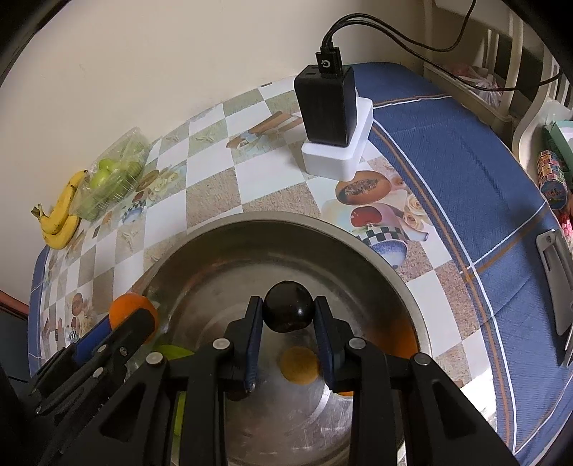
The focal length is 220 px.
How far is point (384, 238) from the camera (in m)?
0.160
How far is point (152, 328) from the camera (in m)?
0.120
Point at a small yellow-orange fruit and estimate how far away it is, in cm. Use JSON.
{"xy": [299, 366], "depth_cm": 12.1}
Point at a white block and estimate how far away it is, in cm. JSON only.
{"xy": [334, 160], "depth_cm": 17.3}
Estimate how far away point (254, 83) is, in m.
0.305
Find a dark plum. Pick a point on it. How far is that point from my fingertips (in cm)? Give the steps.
Where the fingertips would meet: pixel (287, 306), depth ≈ 12.9 cm
Dark plum: pixel (287, 311), depth ≈ 10.9 cm
Ahead = object depth - fingertip depth = 10.9 - 12.9 = -2.0 cm
Right of the fingertips ≈ 0.0 cm
Down from the fingertips ≈ -0.3 cm
Straight-line distance = sqrt(ahead^2 + right^2 + down^2) = sqrt((-2.0)^2 + 0.0^2 + (-0.3)^2) = 2.0 cm
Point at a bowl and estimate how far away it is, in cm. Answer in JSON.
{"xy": [272, 222], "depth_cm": 15.4}
